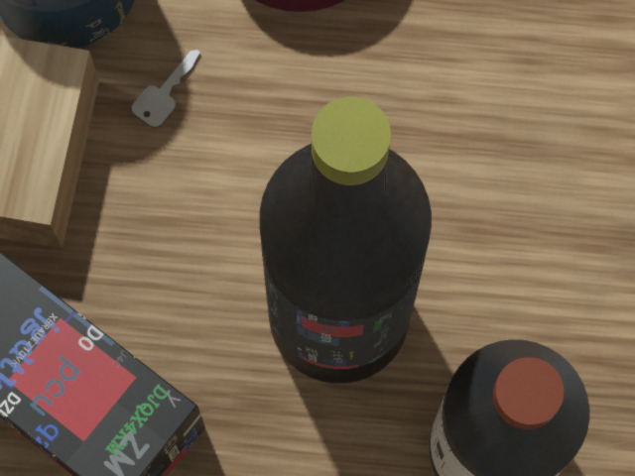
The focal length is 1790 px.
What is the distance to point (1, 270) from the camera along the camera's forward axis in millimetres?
900

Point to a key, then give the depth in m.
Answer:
(161, 96), 0.994 m

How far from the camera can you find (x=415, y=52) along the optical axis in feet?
3.298

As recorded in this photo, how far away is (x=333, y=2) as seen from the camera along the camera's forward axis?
1.008 m

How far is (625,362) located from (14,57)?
0.365 m

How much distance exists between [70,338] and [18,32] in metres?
0.198

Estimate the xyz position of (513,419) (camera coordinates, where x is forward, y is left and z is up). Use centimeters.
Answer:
(78.4, -8.6, -8.0)

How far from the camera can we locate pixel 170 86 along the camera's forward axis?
3.268 ft

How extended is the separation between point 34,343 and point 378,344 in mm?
171

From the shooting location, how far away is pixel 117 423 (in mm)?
879

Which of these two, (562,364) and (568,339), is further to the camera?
(568,339)

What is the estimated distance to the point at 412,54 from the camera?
39.56 inches

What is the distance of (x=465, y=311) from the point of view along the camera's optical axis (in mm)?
965

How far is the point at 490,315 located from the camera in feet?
3.165

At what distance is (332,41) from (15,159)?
7.62 inches

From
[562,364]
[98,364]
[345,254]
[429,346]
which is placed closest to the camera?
[345,254]

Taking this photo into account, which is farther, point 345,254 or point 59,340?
point 59,340

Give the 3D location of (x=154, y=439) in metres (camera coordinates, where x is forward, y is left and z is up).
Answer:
(0.877, 0.080, -0.099)
